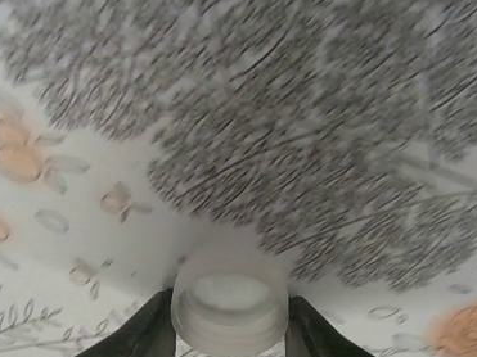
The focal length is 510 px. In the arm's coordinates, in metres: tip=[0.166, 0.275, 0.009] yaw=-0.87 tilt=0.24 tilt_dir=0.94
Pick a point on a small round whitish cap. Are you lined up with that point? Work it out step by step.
Small round whitish cap: pixel (229, 303)
Where the gripper would land: (230, 305)
Gap right in the image ≈ 0.001 m
Gap up in the image ≈ 0.002 m
Image right, in the arm's axes = (cos(yaw), sin(yaw)) = (cos(-0.87), sin(-0.87)) = (0.645, -0.764)
Image up, in the arm's axes = (-sin(yaw), cos(yaw)) = (0.764, 0.645)
Move = gap right × image right + gap up × image up = 0.001 × (0.645, -0.764) + 0.002 × (0.764, 0.645) = (0.002, 0.001) m
New position = tip + move = (0.166, 0.275) + (0.002, 0.001) = (0.168, 0.276) m
Length of the move = √(0.002² + 0.001²) = 0.002 m
Lined up (within 0.02 m)? 0.002 < 0.02, so yes
